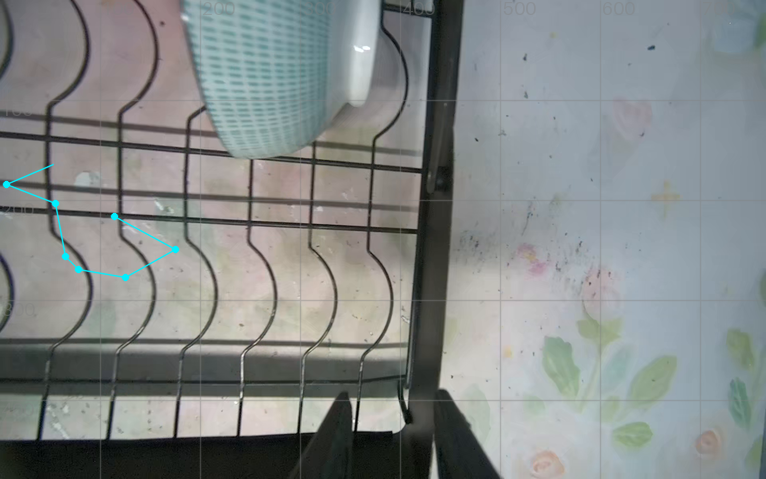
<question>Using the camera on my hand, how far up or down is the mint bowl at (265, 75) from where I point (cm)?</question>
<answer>Target offset 9.6cm up.</answer>
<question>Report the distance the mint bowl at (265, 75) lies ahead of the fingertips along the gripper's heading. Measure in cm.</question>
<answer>About 4.6cm, forward only.</answer>
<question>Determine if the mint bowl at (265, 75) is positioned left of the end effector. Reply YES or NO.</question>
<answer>YES</answer>
